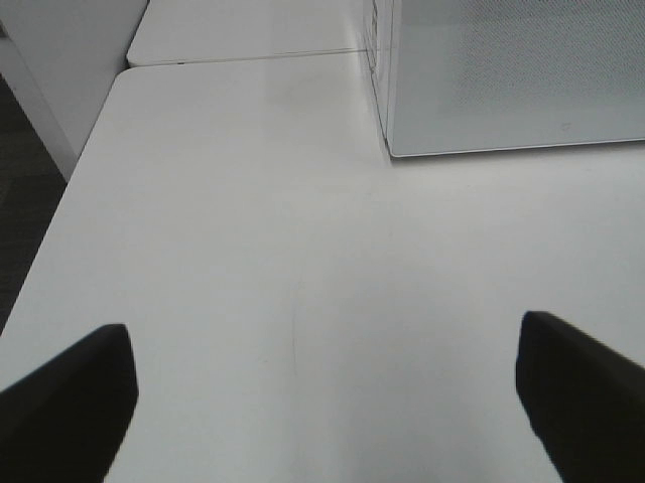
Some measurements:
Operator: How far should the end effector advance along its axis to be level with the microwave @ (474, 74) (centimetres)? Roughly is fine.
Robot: About 36 cm.
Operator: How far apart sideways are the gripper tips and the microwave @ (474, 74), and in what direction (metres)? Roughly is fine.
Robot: 0.14 m right.
